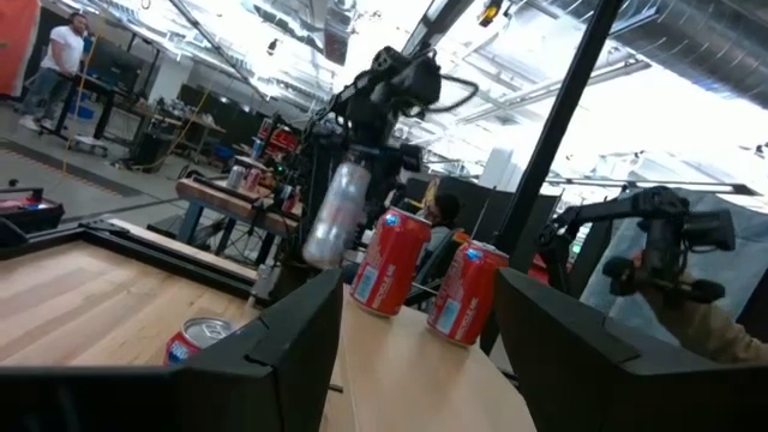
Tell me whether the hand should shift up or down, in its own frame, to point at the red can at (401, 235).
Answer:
down
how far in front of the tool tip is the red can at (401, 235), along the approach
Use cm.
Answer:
31.4
